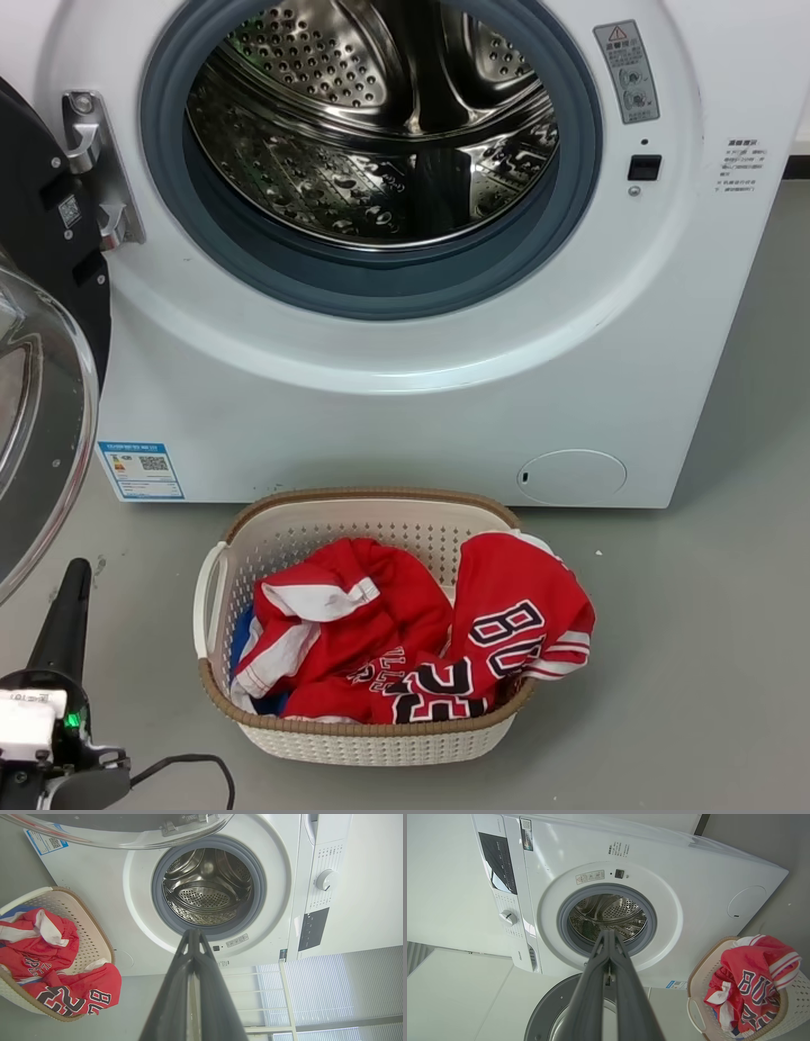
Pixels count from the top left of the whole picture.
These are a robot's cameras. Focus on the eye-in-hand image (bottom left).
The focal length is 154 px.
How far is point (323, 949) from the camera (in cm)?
56.2
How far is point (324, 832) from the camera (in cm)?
35.4
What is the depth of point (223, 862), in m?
0.762
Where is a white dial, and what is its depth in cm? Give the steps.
Position in the image: (325, 879)
Edges: (324, 890), (329, 869)
Apparent size = √((329 − 324)² + (890 − 869)²) = 22 px
Actual size ≈ 5.7 cm
Distance = focal length × actual size / apparent size = 154 × 5.7 / 22 = 39.9 cm
